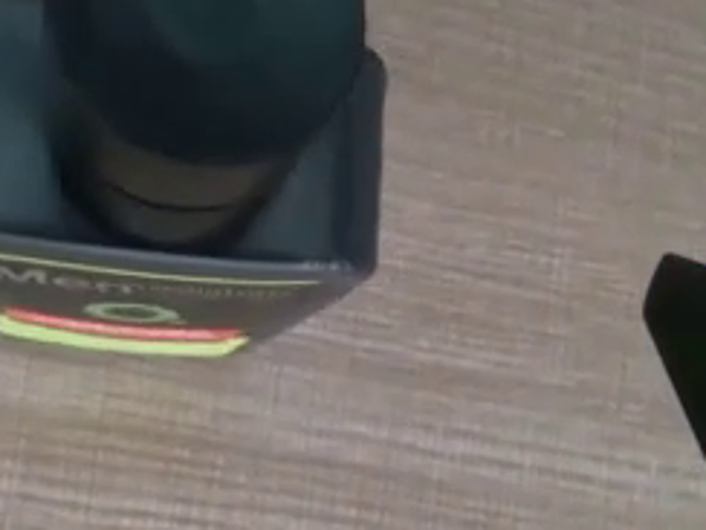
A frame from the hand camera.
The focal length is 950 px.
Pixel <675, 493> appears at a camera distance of 10.1 in.
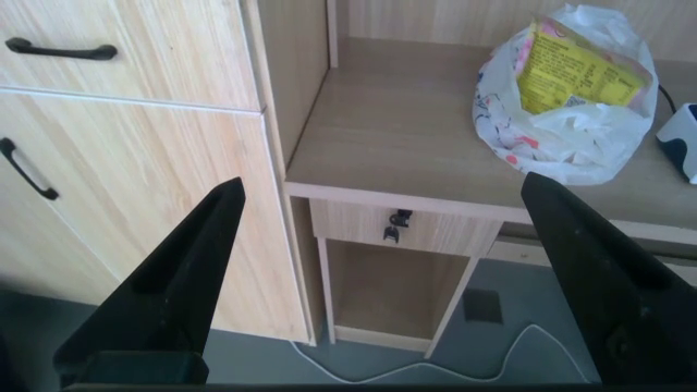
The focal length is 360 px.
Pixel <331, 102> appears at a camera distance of 23.5 in.
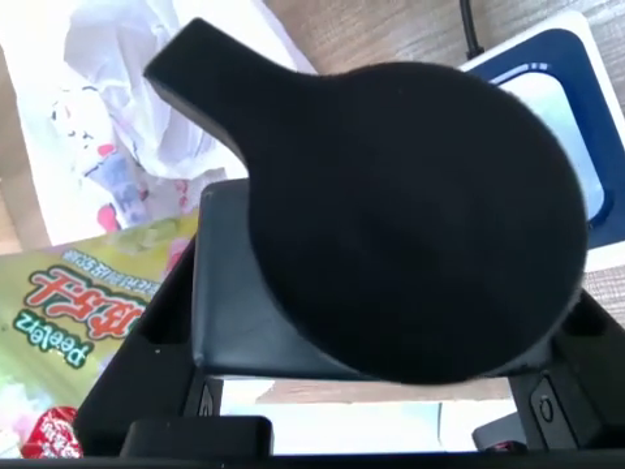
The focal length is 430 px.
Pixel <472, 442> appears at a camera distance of 10.9 in.
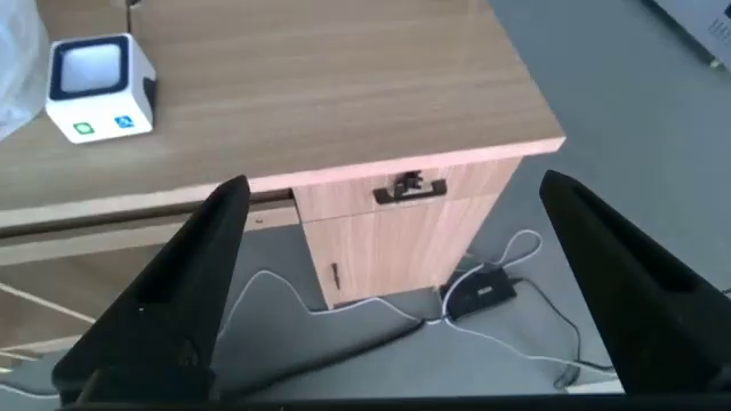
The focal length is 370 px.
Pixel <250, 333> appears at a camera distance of 40.0 in.
